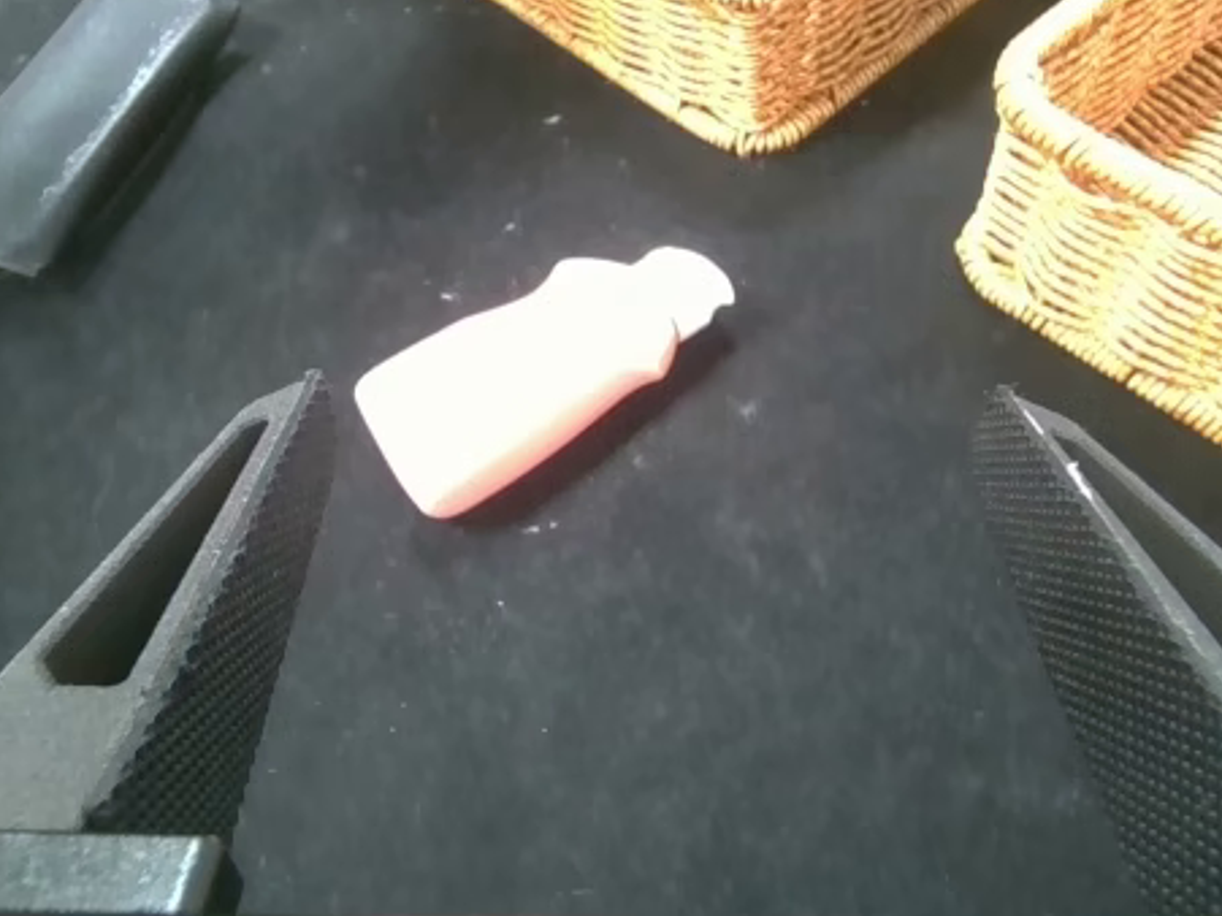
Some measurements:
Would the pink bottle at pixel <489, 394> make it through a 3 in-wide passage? Yes
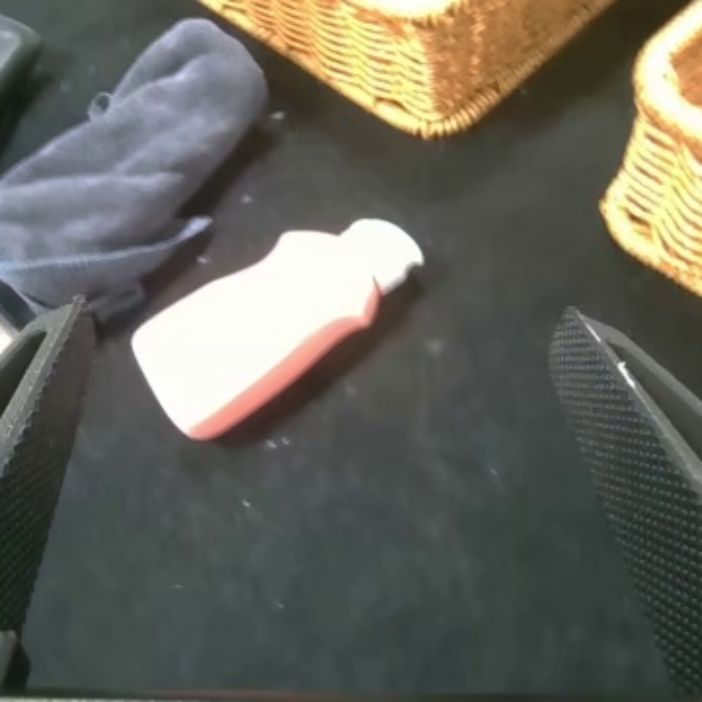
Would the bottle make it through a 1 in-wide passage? No
